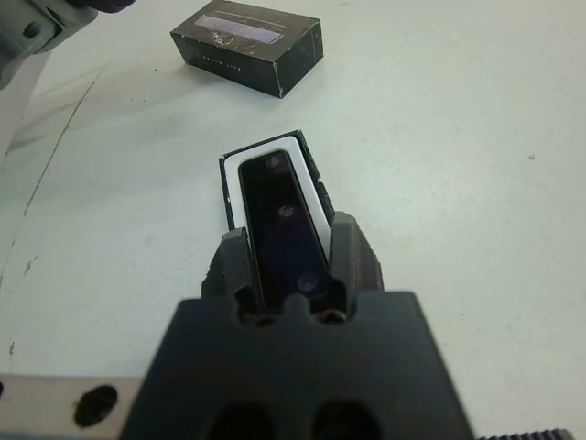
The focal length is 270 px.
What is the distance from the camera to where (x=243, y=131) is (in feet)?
0.587

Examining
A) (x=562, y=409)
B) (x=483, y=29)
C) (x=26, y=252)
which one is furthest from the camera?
(x=483, y=29)

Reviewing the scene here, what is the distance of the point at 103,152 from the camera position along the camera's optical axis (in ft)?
0.625

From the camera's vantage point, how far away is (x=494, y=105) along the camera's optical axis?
0.158m

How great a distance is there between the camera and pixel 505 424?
9.3 centimetres

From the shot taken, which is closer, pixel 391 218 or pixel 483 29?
pixel 391 218

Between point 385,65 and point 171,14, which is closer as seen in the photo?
point 385,65

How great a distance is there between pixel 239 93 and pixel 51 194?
0.145 metres

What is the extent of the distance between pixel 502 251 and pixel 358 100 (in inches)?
4.79

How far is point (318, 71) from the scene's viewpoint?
0.638 ft

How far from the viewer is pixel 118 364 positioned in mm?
123

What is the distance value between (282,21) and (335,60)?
0.145 ft

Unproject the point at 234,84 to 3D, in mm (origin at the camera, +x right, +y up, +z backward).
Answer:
(-51, 112, -202)

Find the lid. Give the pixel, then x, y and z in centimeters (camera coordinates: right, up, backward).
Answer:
(247, 46), at (-3.6, 12.5, -17.9)

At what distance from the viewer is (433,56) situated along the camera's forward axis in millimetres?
185

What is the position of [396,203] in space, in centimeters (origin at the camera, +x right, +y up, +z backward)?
(4.7, 1.6, -13.8)

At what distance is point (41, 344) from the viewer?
0.434 feet

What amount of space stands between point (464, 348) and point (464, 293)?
22 mm
